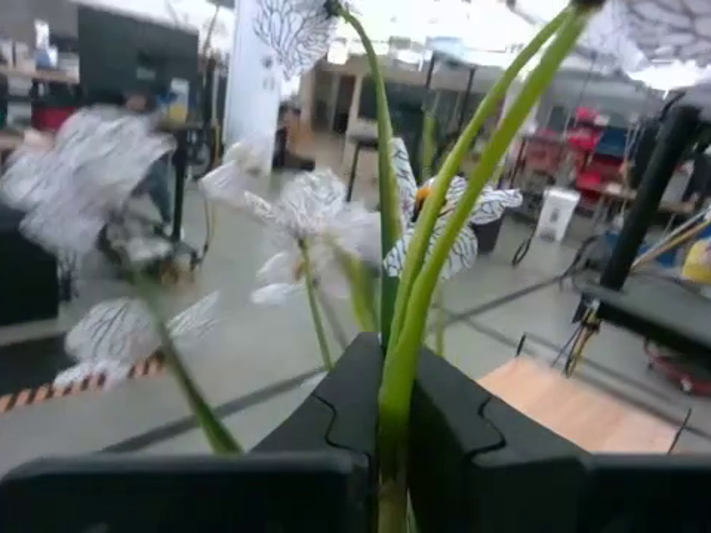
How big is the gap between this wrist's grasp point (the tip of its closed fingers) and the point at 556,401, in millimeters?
527

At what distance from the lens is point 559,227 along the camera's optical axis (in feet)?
16.785

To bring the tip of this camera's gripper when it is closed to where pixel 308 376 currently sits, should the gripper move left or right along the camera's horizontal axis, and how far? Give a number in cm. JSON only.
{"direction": "left", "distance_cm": 24.5}

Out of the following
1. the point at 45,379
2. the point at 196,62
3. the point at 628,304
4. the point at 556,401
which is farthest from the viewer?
the point at 196,62

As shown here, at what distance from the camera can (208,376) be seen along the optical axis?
7.458ft

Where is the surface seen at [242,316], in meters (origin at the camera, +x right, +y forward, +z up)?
(-0.689, 2.892, -0.302)

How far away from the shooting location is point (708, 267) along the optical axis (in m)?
1.148

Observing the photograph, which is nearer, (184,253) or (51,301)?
(51,301)

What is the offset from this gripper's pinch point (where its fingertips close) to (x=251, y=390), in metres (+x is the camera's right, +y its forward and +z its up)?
(-0.497, 2.118, -0.559)

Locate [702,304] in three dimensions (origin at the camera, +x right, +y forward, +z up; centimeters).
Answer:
(74.2, 103.4, -8.1)

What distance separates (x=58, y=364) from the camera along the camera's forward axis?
2.138 meters

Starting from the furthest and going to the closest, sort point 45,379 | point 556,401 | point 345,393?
point 45,379 → point 556,401 → point 345,393

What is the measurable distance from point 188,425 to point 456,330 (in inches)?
68.90

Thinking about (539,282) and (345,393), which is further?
(539,282)

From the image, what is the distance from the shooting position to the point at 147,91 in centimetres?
271.6

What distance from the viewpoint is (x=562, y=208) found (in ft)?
16.448

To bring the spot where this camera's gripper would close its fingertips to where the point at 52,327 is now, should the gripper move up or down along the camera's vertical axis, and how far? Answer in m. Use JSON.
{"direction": "down", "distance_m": 0.296}

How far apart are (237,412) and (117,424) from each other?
0.474 metres

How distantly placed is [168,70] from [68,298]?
1437 mm

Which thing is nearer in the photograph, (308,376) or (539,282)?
(308,376)

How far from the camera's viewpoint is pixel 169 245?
3.346 meters

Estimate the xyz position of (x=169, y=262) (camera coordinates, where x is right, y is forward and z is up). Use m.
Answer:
(-1.298, 3.308, 0.025)

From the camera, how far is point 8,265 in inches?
88.64

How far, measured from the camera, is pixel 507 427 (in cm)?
6.5

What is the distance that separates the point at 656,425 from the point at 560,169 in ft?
15.804

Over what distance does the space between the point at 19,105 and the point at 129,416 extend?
2.015m
